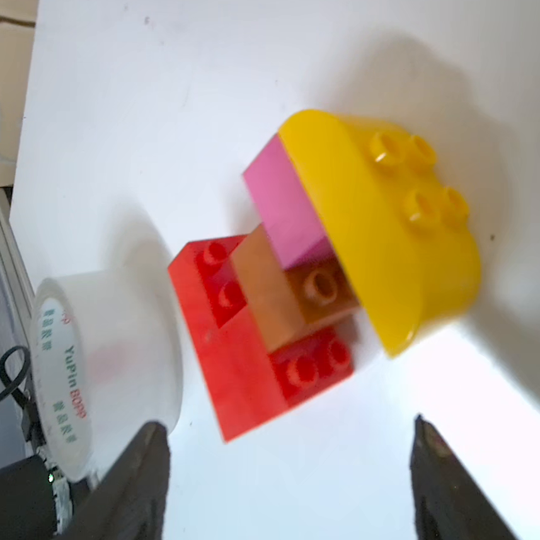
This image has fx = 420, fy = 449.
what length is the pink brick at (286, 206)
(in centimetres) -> 3.0 centimetres end to end.
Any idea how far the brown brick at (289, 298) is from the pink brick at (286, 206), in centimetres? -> Straight line: 2.3 centimetres.
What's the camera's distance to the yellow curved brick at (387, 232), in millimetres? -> Estimated at 91 millimetres.
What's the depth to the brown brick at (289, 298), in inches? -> The camera is 4.4 inches from the brown brick at (289, 298).
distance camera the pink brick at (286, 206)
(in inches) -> It's 4.3 inches away.
